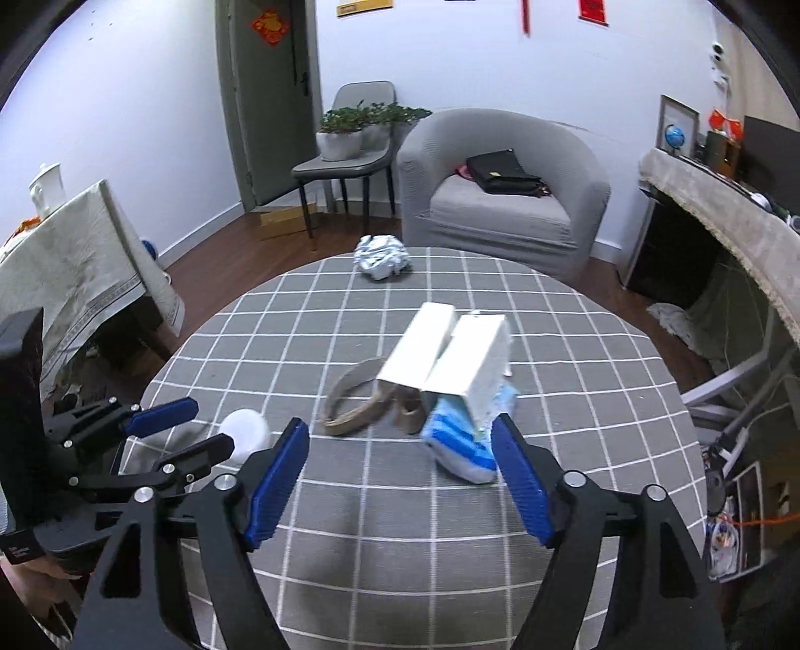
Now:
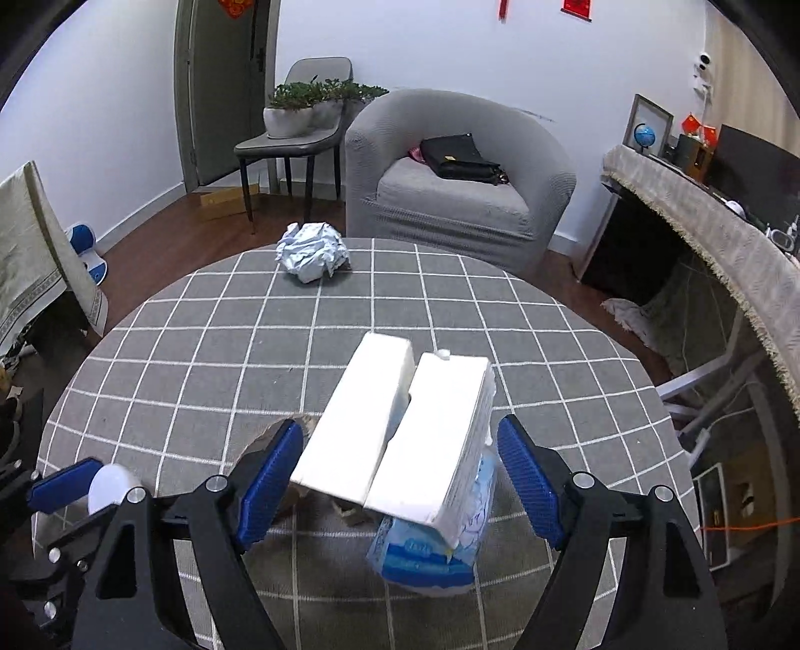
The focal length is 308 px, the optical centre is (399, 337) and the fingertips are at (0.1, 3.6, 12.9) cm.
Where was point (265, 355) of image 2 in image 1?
[350, 328]
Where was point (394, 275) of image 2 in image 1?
[445, 274]
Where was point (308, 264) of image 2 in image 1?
[380, 265]
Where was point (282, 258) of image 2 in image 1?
[360, 261]
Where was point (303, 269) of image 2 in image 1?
[376, 269]
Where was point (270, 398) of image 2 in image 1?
[355, 355]
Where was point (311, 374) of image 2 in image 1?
[385, 339]
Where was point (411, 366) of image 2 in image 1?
[454, 322]
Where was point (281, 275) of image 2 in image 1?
[358, 275]
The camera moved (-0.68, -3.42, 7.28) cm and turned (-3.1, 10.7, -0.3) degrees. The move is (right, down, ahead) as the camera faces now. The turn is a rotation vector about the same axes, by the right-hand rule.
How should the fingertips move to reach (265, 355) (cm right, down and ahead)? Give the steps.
Same point in image 1: (350, 328)
Lens distortion: small
Without the rotation = (350, 328) rotated by (3.1, -10.7, 0.3) degrees = (288, 310)
Shift in y = 310 - 355 = -45 px
Pixels from centre = 310 - 337 = -27 px
Depth = (focal length × move down - pixels from centre × move ahead) / shift = (308 × (-3.42) - (-27) × 7.28) / (-45) = (-1053.36 - (-196.56)) / (-45) = -856.8 / (-45) = 19.0 cm
Right of the camera ≈ -8.9 cm
Down from the camera ≈ 1.1 cm
From the fingertips = (right, down, depth) - fingertips = (-8.9, 1.1, 19.0) - (0.1, 3.6, 12.9) = (-9.0, -2.5, 6.1) cm
Is that point where the fingertips would close? no
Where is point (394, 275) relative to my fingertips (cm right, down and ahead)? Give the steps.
Same point in image 1: (445, 274)
Lens distortion: small
Without the rotation = (445, 274) rotated by (3.1, -10.7, 0.3) degrees = (388, 257)
Shift in y = 257 - 275 = -18 px
Pixels from centre = 257 - 337 = -80 px
Depth = (focal length × move down - pixels from centre × move ahead) / shift = (308 × (-3.42) - (-80) × 7.28) / (-18) = (-1053.36 - (-582.4)) / (-18) = -470.96 / (-18) = 26.2 cm
Right of the camera = (x - centre x) × depth / focal length = (394 - 399) × 26.2 / 308 = -0.4 cm
Down from the camera = (y - centre y) × depth / focal length = (275 - 337) × 26.2 / 308 = -5.3 cm
From the fingertips = (right, down, depth) - fingertips = (-0.4, -5.3, 26.2) - (0.1, 3.6, 12.9) = (-0.5, -8.9, 13.3) cm
Is that point where the fingertips would close? no
